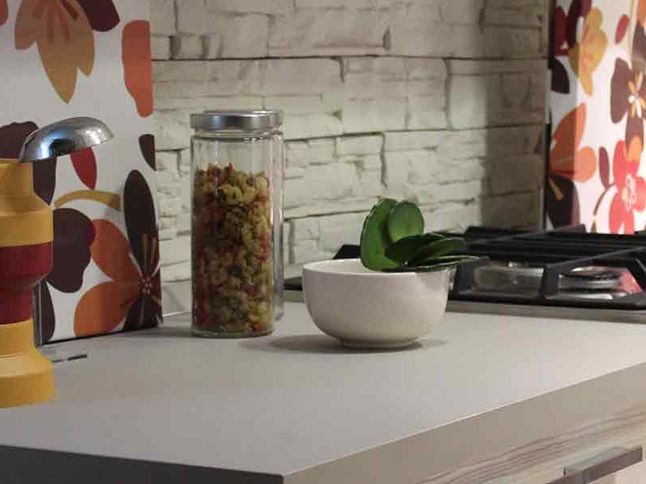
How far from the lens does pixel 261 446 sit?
1.33 m

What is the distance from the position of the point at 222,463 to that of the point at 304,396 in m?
0.31

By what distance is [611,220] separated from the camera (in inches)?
118

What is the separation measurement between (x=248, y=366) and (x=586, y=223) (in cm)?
127

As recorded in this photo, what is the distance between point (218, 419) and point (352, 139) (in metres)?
1.09

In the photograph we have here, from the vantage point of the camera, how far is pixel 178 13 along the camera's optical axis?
217 cm

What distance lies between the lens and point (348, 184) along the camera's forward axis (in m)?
2.50

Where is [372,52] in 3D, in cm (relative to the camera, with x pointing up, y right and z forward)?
(28, 7, 253)

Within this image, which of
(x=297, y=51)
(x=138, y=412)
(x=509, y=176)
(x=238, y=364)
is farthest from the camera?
(x=509, y=176)

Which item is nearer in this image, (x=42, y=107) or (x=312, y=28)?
(x=42, y=107)

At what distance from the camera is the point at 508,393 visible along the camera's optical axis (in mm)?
1570

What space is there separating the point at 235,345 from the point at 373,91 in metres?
0.73

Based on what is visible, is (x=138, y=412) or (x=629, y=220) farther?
(x=629, y=220)

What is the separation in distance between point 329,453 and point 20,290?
409 mm

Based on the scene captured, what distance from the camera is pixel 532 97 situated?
9.65 ft

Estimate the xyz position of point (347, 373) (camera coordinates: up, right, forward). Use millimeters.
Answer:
(-131, 24, 1704)

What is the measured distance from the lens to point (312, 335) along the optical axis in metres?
1.98

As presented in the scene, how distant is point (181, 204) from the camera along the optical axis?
86.5 inches

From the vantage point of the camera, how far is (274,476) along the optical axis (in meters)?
1.23

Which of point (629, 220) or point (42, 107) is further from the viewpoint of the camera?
point (629, 220)

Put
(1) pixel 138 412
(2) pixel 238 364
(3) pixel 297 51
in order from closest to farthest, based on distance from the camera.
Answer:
(1) pixel 138 412, (2) pixel 238 364, (3) pixel 297 51

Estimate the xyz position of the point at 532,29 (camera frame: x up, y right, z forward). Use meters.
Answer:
(0.36, 0.36, 2.92)

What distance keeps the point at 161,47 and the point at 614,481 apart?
81cm
